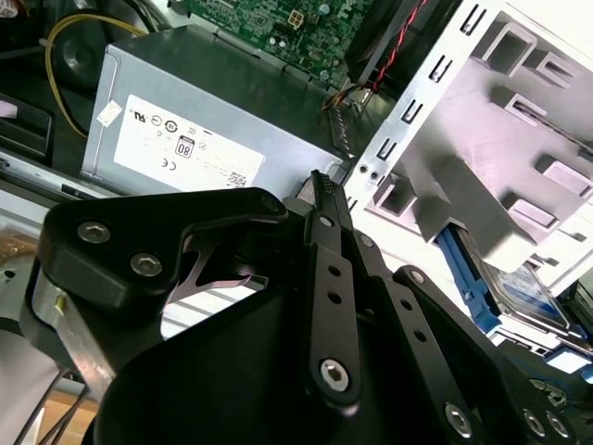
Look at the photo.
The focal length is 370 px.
Along the optical axis, the surface at (422, 159) is offset behind the surface at (326, 355) by 30 cm.
The picture puts the surface at (549, 186) at a depth of 37 cm.
The surface at (405, 184) and the surface at (253, 222) sit about 28 cm from each other.
From the lens, the surface at (405, 184) is about 36 cm away.
In camera coordinates, the surface at (236, 339) has a depth of 7 cm.
Of the surface at (253, 222) and the surface at (443, 29), the one in front from the camera's view is the surface at (253, 222).
A string stretched from the surface at (326, 355) to the surface at (236, 339) would measure 2 cm.
